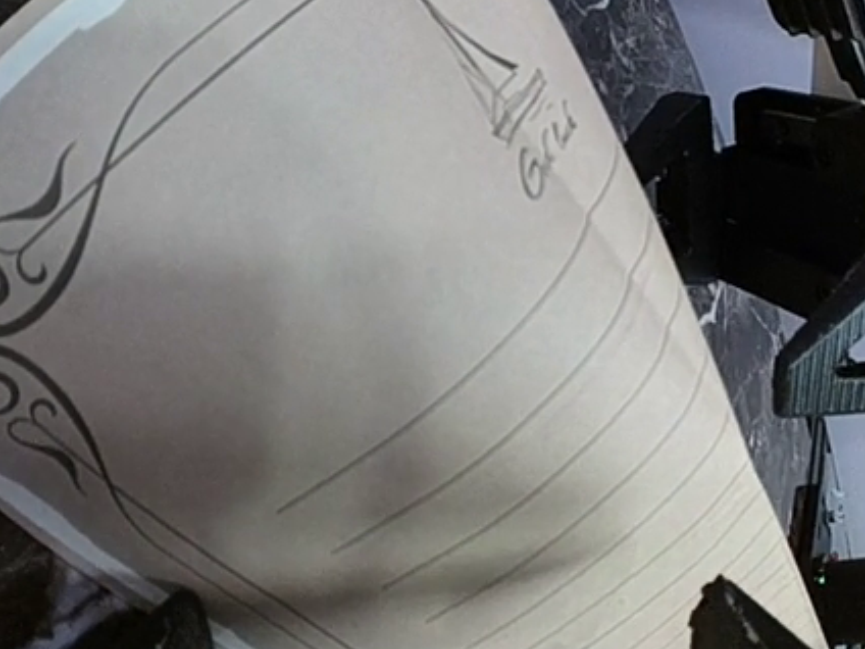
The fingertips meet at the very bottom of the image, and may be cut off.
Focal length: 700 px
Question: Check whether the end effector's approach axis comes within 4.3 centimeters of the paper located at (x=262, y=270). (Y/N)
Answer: N.

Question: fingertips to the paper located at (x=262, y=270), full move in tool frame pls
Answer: Left: 2.3 centimeters / up: 5.3 centimeters / forward: 1.1 centimeters.

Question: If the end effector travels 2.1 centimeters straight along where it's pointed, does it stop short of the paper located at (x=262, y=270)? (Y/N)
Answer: N.

